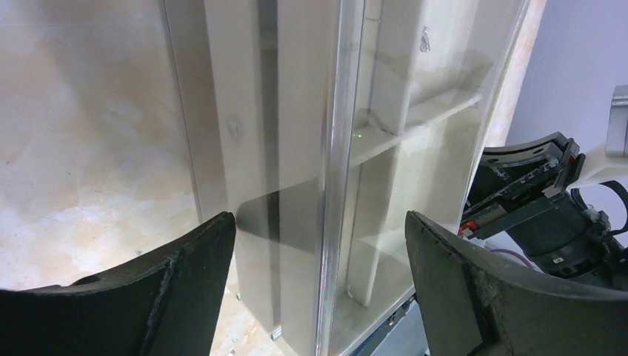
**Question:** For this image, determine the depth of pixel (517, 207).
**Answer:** 24.7 centimeters

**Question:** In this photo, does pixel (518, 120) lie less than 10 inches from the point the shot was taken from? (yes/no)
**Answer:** No

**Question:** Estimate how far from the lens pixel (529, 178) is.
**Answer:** 23.7 centimeters

